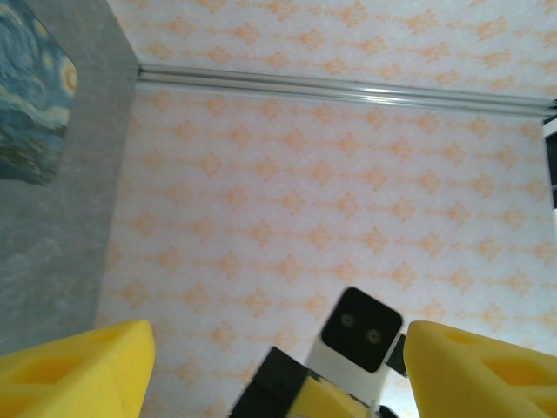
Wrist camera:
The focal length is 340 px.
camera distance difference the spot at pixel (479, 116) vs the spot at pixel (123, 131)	6 inches
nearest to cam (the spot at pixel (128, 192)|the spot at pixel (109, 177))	the spot at pixel (109, 177)
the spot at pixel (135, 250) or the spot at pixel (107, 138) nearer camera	the spot at pixel (107, 138)
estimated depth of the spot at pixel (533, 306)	28 inches
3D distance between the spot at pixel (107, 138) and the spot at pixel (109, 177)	3 inches
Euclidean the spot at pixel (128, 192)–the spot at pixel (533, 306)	35 inches
